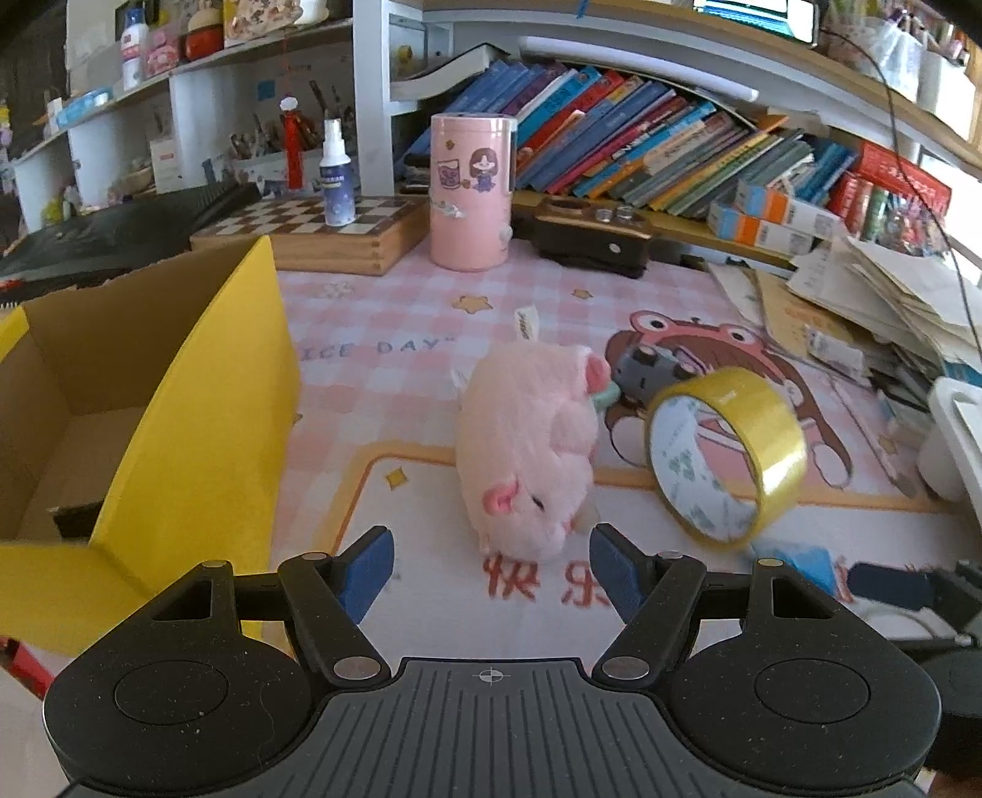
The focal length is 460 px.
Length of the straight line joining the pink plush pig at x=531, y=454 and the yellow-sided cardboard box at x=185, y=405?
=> 0.142 meters
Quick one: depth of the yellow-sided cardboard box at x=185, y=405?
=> 0.139 meters
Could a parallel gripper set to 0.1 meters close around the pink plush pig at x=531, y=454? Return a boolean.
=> true
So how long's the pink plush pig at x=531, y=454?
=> 0.103 meters
